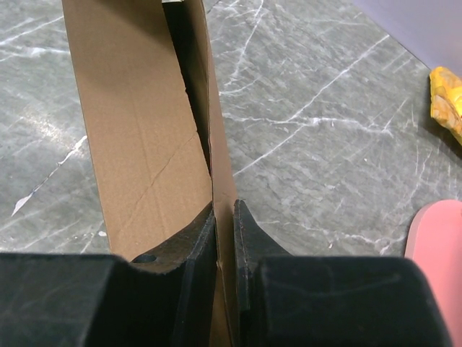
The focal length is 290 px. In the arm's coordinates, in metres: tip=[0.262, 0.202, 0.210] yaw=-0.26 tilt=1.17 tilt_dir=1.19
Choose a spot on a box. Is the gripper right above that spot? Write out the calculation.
Box: at (141, 54)
Spot straight below the gripper: (187, 232)
Error right in the picture ≈ -0.052 m
Error up in the picture ≈ 0.095 m
Picture right, in the arm's axes = (cos(yaw), sin(yaw)) = (cos(-0.26), sin(-0.26)) = (0.966, -0.257)
Picture up, in the arm's axes = (-sin(yaw), cos(yaw)) = (0.257, 0.966)
Move = error right · picture right + error up · picture up = -0.052 · (0.966, -0.257) + 0.095 · (0.257, 0.966) = (-0.026, 0.105) m
New position = tip + move = (0.262, 0.202) + (-0.026, 0.105) = (0.236, 0.307) m
Length of the move = √((-0.026)² + 0.105²) = 0.108 m
Lined up (within 0.02 m)? 0.108 ≥ 0.02, so no
